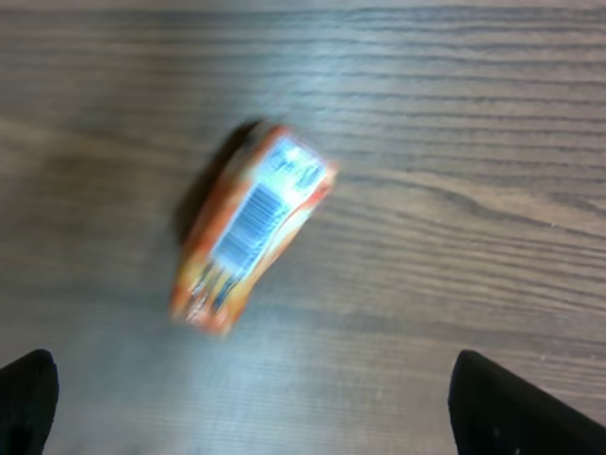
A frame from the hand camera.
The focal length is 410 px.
- the packet horizontal offset from tool tip (centimetres; count left as positive): -1.0
- the packet along-axis offset from the gripper tips (centimetres): 5.2
